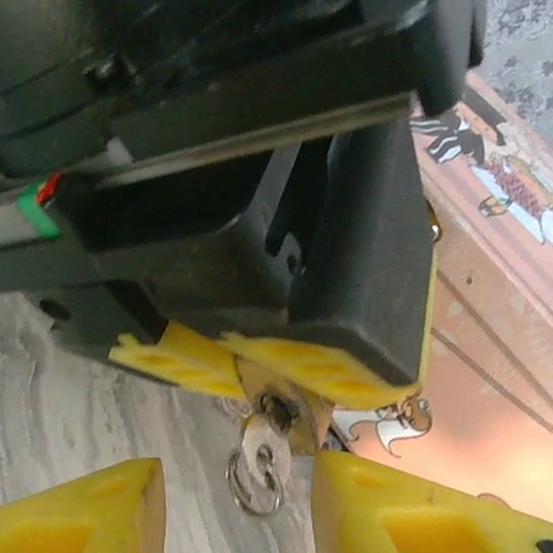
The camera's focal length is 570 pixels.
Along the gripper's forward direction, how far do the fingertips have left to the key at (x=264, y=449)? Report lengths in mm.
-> 24 mm
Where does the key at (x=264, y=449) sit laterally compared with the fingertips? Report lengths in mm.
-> 6 mm to the right
